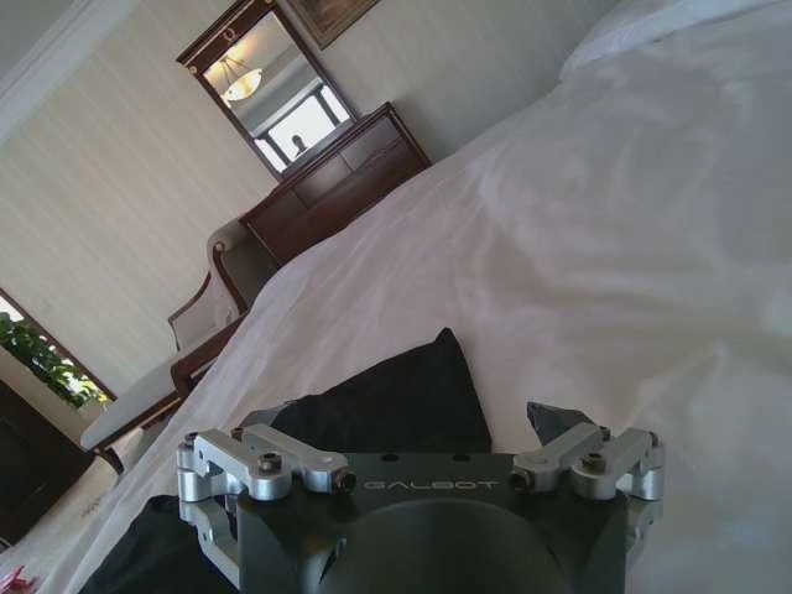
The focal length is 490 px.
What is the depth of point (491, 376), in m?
0.341
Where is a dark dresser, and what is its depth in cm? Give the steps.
Position in the image: (375, 155)
Opposite edges: (260, 239), (409, 132)
Size in pixels = √((409 - 260)² + (239 - 132)²) = 183 px
Real size ≈ 111.4 cm
Distance from the camera = focal length × real size / size in pixels = 490 × 111.4 / 183 = 298.3 cm
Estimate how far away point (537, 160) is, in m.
0.635
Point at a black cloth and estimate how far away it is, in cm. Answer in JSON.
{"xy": [413, 402], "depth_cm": 36.7}
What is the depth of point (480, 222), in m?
0.600
